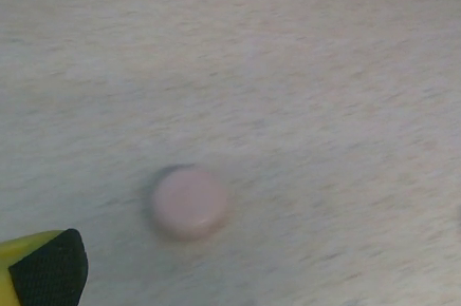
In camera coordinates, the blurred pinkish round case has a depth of 27 centimetres.
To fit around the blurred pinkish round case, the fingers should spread 5 centimetres.
